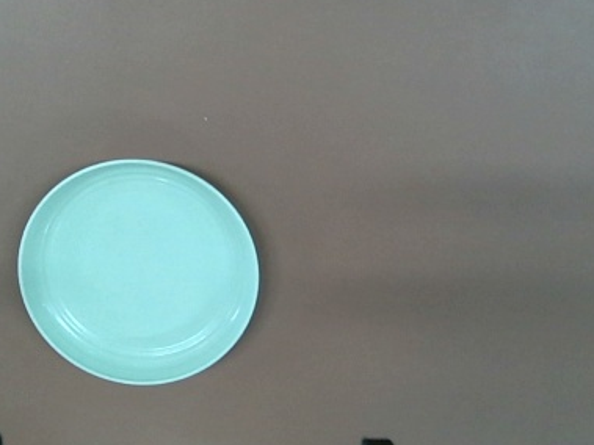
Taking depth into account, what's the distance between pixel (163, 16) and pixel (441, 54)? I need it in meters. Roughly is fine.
Estimated: 0.22 m.
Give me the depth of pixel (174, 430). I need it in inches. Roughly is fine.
Depth: 22 in.
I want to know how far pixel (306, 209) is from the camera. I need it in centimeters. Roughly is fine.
It's roughly 51 cm from the lens.
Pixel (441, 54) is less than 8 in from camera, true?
No.
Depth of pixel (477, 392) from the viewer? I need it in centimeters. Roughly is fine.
Approximately 57 cm.
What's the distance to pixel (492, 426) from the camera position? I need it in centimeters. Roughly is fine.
Maybe 58 cm.
